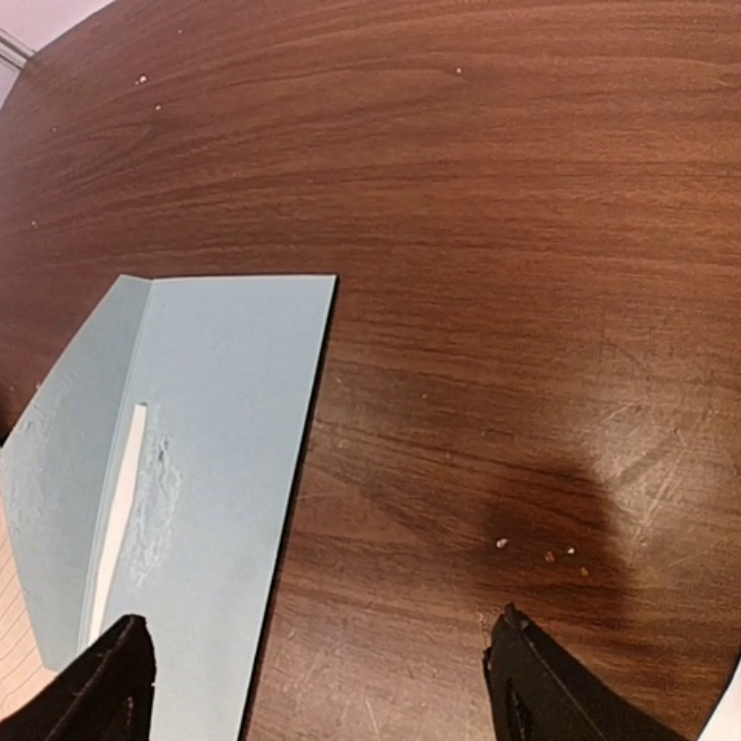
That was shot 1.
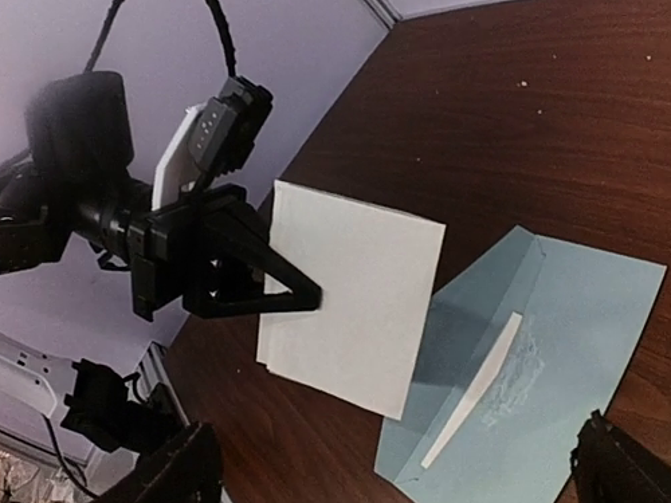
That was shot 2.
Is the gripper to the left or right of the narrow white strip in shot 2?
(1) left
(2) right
(1)
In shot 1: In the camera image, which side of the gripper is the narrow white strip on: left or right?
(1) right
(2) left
(2)
